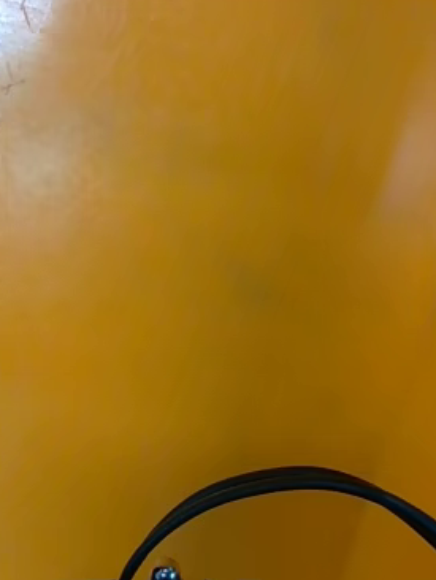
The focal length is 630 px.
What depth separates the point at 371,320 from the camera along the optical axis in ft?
0.590

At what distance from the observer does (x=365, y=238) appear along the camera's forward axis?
0.572ft

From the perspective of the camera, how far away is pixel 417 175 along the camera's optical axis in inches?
6.82

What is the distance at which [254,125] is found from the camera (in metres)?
0.162

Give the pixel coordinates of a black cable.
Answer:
(321, 479)

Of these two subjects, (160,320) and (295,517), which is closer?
(160,320)

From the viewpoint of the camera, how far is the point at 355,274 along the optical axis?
0.577 feet

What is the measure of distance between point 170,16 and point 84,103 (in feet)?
0.097

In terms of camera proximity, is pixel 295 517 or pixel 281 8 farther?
pixel 295 517

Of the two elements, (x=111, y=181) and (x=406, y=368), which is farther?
(x=406, y=368)

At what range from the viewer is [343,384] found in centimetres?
18.2

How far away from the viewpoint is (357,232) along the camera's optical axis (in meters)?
0.173

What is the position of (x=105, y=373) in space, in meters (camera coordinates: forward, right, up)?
(0.168, -0.031, -0.023)

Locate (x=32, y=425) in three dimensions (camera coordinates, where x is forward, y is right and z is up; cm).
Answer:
(16.7, -5.1, -3.7)

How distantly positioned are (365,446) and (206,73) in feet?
0.378

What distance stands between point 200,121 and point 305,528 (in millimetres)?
124

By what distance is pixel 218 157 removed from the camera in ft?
0.531

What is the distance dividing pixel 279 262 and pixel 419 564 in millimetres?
90
